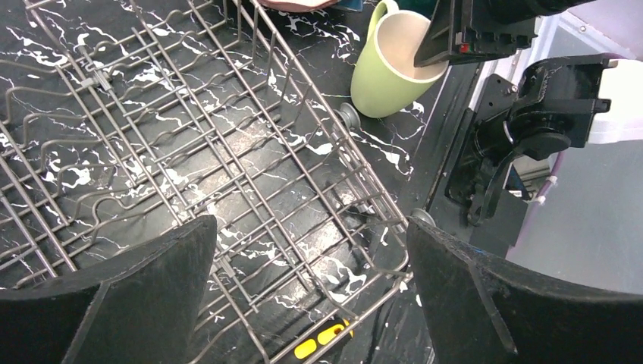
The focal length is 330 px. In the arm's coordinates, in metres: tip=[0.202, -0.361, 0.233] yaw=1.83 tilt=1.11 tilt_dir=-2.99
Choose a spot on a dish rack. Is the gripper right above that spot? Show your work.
Dish rack: pixel (177, 125)
Going straight down, the gripper lands at: (267, 243)
Offset right in the picture ≈ -0.103 m
Offset up in the picture ≈ 0.124 m
Picture right, in the arm's axes = (cos(yaw), sin(yaw)) = (cos(1.83), sin(1.83)) = (-0.256, 0.967)
Picture up, in the arm's axes = (-sin(yaw), cos(yaw)) = (-0.967, -0.256)
Move = offset right × picture right + offset up × picture up = -0.103 × (-0.256, 0.967) + 0.124 × (-0.967, -0.256) = (-0.094, -0.131) m
Goal = tip + move = (0.202, -0.361) + (-0.094, -0.131) = (0.108, -0.492) m
Length of the move = √((-0.094)² + (-0.131)²) = 0.161 m
Lined up (within 0.02 m)? 0.161 ≥ 0.02, so no
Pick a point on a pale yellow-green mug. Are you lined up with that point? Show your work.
Pale yellow-green mug: pixel (389, 83)
Going straight down, the gripper lands at: (267, 243)
Offset right in the picture ≈ 0.107 m
Offset up in the picture ≈ 0.155 m
Picture right, in the arm's axes = (cos(yaw), sin(yaw)) = (cos(1.83), sin(1.83)) = (-0.256, 0.967)
Picture up, in the arm's axes = (-sin(yaw), cos(yaw)) = (-0.967, -0.256)
Move = offset right × picture right + offset up × picture up = 0.107 × (-0.256, 0.967) + 0.155 × (-0.967, -0.256) = (-0.177, 0.064) m
Goal = tip + move = (0.202, -0.361) + (-0.177, 0.064) = (0.025, -0.297) m
Length of the move = √((-0.177)² + 0.064²) = 0.188 m
Lined up (within 0.02 m)? 0.188 ≥ 0.02, so no
